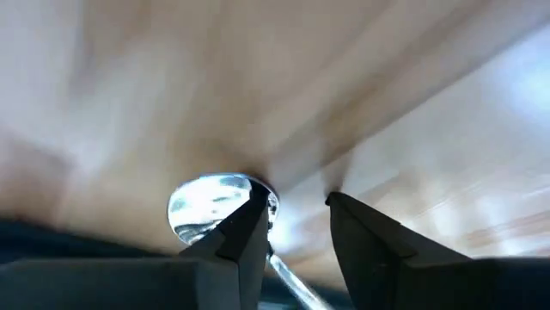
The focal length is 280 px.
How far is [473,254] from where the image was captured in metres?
0.168

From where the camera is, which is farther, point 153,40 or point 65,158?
point 65,158

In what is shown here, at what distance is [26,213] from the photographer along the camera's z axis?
11.0 centimetres

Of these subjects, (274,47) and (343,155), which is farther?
(343,155)

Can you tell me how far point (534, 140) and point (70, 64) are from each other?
0.442 feet

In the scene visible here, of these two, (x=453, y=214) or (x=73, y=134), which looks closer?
(x=73, y=134)

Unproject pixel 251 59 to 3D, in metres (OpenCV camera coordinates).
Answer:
(-0.006, -0.022, 0.064)

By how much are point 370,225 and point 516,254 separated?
6.41 inches

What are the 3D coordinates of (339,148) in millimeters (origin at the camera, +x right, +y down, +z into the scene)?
(20, -3, 89)

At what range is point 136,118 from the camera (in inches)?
2.98

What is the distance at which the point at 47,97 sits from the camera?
69 mm

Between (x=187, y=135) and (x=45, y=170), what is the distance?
0.172 ft

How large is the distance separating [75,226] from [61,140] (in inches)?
2.24

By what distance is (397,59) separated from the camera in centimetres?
6.5

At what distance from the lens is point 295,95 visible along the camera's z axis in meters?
0.072

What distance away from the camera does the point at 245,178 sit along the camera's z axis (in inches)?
3.81

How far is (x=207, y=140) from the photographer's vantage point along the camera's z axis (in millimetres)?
84
